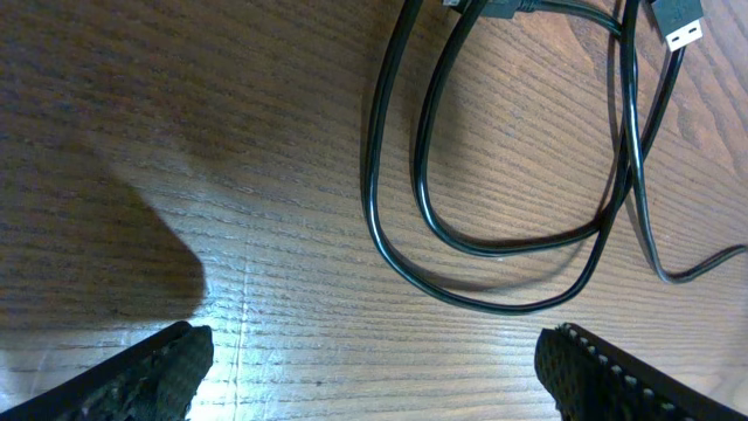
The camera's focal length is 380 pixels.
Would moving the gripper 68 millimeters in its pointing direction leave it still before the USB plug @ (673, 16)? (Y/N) Y
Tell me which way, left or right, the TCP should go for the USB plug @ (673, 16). right
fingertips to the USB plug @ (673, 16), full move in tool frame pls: right 129 millimeters, up 76 millimeters, forward 112 millimeters
